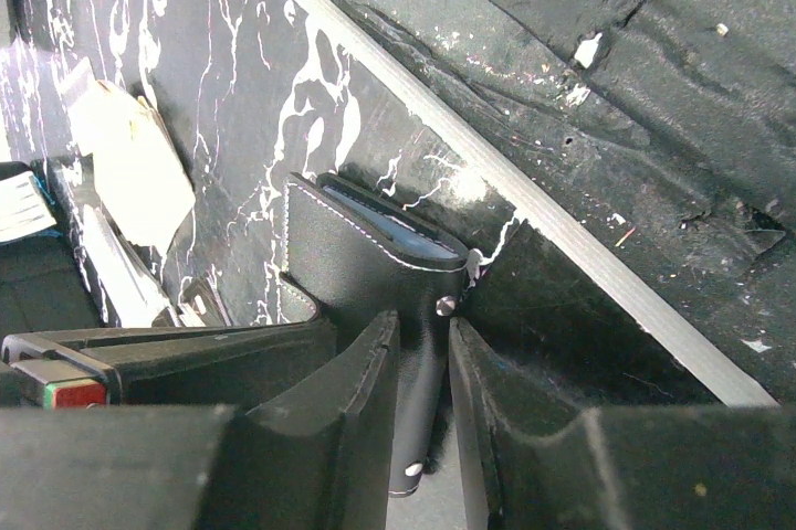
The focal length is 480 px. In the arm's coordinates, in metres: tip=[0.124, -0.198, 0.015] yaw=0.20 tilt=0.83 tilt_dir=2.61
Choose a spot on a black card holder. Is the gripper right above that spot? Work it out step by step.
Black card holder: at (373, 260)
Going straight down, the gripper lands at: (423, 326)
Offset right in the image ≈ -0.013 m
Offset up in the image ≈ 0.020 m
Image right, in the arm's axes = (cos(yaw), sin(yaw)) = (cos(0.20), sin(0.20)) = (0.980, 0.199)
Image up, in the arm's axes = (-sin(yaw), cos(yaw)) = (-0.199, 0.980)
Move = offset right · image right + offset up · image up = -0.013 · (0.980, 0.199) + 0.020 · (-0.199, 0.980) = (-0.017, 0.017) m
Target = tip + move = (0.124, -0.198) + (-0.017, 0.017) = (0.107, -0.181) m
Length of the move = √((-0.017)² + 0.017²) = 0.024 m
Lined up (within 0.02 m)? 0.024 ≥ 0.02, so no
